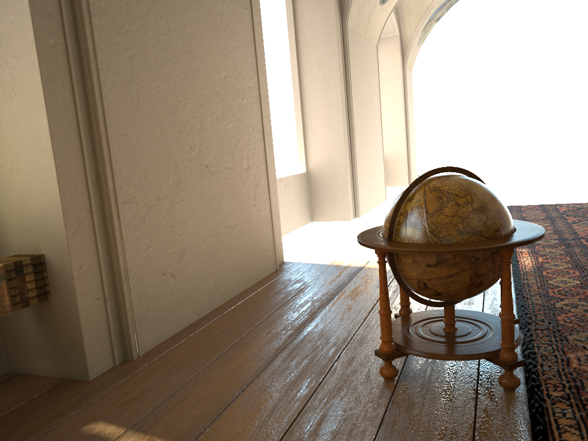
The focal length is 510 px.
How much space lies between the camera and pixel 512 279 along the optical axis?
18.7 ft

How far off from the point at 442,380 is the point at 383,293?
0.73 meters

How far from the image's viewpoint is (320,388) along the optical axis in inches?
140

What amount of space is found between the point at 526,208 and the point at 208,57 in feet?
25.3

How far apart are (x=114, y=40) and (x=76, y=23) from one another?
13.6 inches

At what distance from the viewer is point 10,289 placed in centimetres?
368

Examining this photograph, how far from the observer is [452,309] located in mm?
3719

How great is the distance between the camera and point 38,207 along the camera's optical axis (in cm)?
388

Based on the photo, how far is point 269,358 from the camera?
4.15m

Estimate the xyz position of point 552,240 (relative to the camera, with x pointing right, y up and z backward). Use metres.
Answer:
(3.74, -0.15, -7.37)

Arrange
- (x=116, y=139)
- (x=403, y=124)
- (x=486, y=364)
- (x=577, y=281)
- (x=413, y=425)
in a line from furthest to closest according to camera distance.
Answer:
(x=403, y=124), (x=577, y=281), (x=116, y=139), (x=486, y=364), (x=413, y=425)

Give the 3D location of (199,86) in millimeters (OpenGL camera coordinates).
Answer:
(-1010, 1536, -5444)

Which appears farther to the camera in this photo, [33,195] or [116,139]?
[116,139]

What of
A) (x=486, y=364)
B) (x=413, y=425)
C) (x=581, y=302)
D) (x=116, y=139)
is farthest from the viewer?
(x=581, y=302)

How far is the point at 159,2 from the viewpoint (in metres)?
4.83

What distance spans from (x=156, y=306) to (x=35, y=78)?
2140mm

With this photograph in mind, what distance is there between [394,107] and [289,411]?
16.2 meters

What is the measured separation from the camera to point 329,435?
2.97 meters

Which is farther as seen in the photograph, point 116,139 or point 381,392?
point 116,139

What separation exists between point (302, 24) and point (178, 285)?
7750 mm

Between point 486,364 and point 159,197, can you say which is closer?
point 486,364

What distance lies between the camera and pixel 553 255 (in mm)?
6539

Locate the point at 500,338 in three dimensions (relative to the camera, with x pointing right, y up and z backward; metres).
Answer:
(1.43, -0.75, -3.53)
